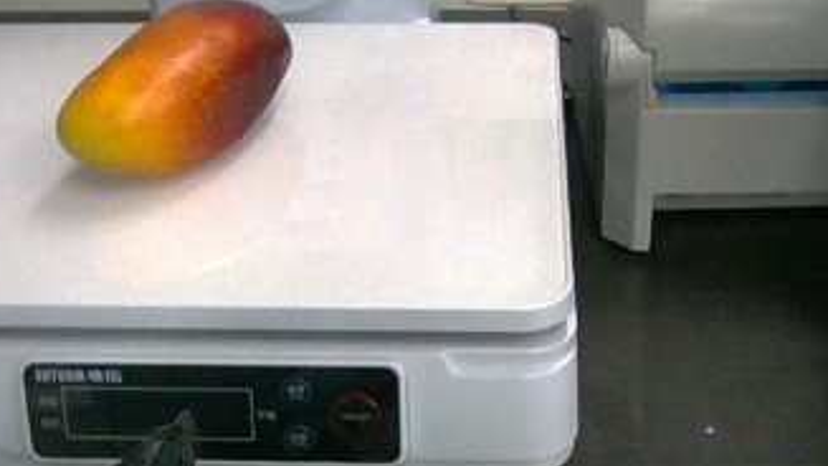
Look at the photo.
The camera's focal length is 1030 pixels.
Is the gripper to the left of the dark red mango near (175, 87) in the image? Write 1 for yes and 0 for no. 0
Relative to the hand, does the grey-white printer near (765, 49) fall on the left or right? Right
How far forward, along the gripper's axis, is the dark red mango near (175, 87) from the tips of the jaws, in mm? 300 millimetres
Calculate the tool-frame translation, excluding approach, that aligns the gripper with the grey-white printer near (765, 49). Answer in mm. Right: 110 millimetres, down: 105 millimetres
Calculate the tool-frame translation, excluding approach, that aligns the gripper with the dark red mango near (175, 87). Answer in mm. Left: 144 millimetres, down: 88 millimetres
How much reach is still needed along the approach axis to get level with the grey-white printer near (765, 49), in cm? 39.1 centimetres
